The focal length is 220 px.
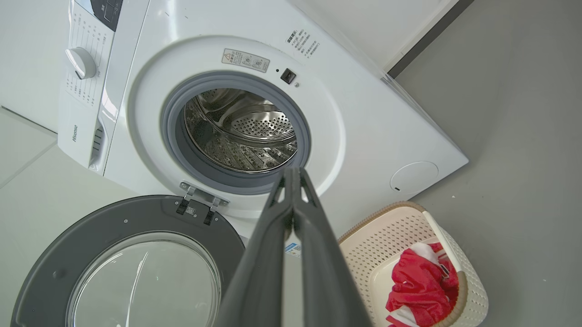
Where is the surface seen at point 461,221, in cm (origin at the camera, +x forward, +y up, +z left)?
(49.8, -13.9, -39.1)

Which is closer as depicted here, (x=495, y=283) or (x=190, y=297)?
(x=495, y=283)

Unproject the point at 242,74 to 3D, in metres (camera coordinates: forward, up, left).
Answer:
(0.425, 0.162, 0.087)

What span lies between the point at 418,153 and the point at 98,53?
0.672 m

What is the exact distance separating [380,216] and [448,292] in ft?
0.596

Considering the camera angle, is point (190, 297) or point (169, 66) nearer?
point (169, 66)

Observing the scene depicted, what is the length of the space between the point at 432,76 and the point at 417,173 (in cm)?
46.0

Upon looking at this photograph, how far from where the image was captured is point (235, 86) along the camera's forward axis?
437 millimetres

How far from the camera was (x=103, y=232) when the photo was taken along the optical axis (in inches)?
18.97

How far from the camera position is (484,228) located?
0.453 m

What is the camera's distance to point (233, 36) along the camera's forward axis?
366 millimetres

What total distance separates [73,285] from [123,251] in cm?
10.3

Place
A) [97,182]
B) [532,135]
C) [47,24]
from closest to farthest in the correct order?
[532,135]
[47,24]
[97,182]

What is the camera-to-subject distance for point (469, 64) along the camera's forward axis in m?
0.677

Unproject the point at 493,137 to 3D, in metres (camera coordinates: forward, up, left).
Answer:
(0.521, 0.054, -0.489)

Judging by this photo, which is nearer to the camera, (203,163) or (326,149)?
(326,149)

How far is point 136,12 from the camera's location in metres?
0.351

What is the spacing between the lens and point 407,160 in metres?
0.514

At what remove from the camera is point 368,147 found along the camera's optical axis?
49.6 centimetres

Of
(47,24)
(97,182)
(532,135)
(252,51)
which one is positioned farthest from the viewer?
(97,182)

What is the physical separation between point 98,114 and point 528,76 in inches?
39.02

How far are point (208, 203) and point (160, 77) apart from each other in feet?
1.116

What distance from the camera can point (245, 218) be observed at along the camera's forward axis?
0.688 meters
